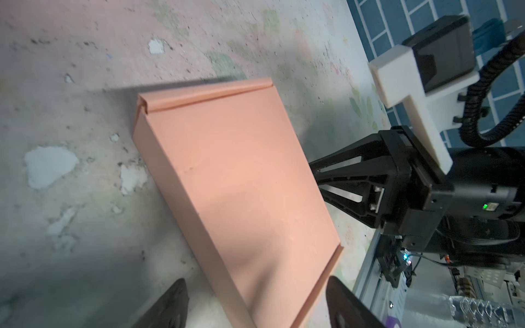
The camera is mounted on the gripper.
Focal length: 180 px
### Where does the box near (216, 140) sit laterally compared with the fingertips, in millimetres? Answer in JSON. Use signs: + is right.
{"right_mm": -22}

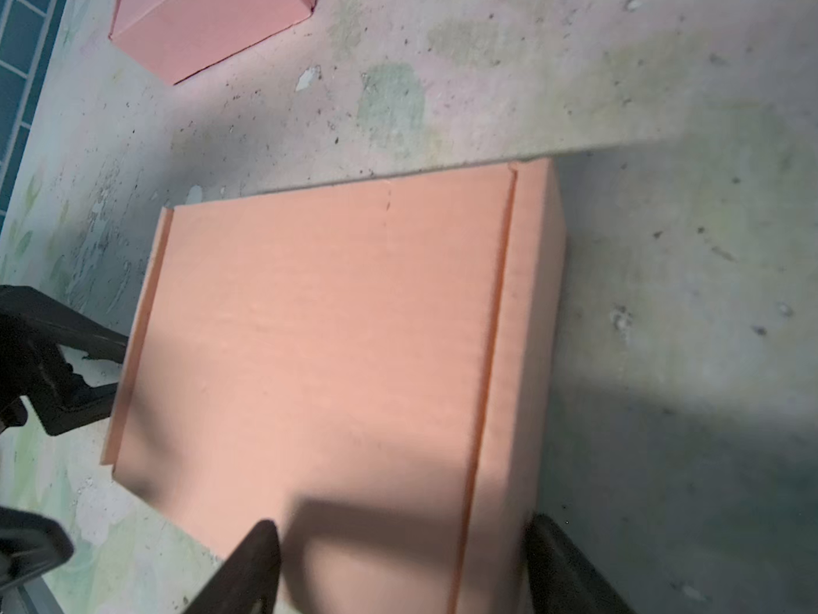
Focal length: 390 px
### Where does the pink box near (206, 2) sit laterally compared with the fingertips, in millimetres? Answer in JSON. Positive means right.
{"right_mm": -99}

